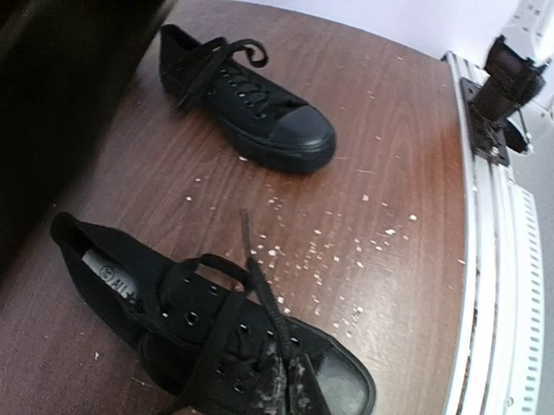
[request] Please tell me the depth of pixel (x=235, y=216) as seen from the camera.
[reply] 10.0in.
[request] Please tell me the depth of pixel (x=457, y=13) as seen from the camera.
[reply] 16.1in.
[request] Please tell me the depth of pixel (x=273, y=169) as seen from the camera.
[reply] 11.0in.
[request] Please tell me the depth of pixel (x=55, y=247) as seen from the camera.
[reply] 8.5in.
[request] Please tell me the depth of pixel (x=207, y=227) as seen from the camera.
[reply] 9.6in.
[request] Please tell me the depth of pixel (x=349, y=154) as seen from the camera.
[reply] 11.9in.
